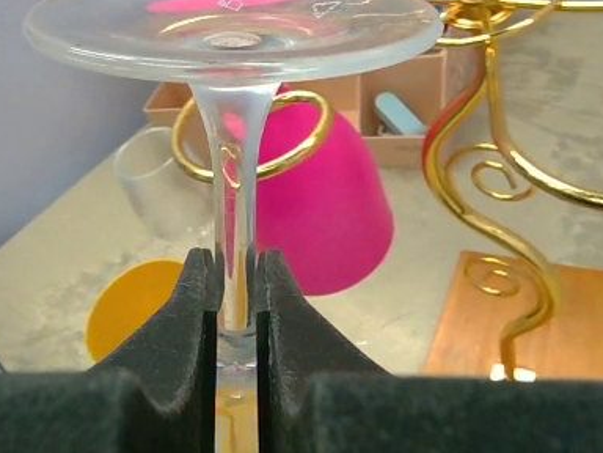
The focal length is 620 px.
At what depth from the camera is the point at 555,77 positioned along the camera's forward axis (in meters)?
0.648

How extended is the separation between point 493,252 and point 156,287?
0.937ft

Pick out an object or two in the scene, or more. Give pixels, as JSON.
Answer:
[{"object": "clear wine glass", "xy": [234, 165]}]

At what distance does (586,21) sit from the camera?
0.691 m

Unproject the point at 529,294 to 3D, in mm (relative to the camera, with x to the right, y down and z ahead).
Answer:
(169, 50, 478)

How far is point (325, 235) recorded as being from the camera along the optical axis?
0.305m

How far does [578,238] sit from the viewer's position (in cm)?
52.1

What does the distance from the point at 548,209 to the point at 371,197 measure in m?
0.290

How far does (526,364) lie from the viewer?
444 millimetres

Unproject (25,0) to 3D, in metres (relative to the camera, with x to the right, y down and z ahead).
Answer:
(-0.329, -0.270, 0.696)

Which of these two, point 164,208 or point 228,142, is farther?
point 164,208

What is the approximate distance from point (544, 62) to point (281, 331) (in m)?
0.657

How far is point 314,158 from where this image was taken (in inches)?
11.18

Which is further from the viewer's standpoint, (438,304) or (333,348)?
(438,304)

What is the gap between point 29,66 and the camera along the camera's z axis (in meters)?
0.729

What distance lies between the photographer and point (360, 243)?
1.047 ft

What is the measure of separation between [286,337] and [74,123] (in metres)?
0.783

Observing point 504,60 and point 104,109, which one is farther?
point 104,109
